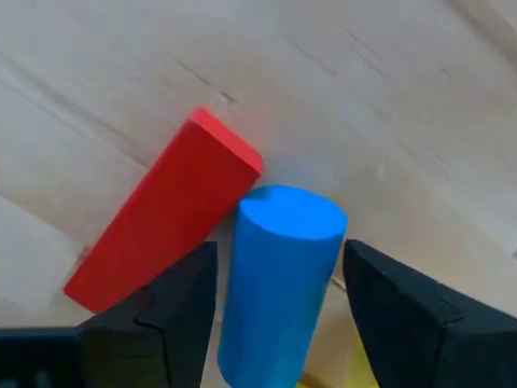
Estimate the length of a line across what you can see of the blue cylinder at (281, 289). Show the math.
Actual span ≈ 2.8 cm
Edge pixels: (227, 282), (324, 295)
Apparent span = √((324 - 227)² + (295 - 282)²) = 98 px
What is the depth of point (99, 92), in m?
0.100
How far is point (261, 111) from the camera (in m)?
0.101
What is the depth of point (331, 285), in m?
0.126
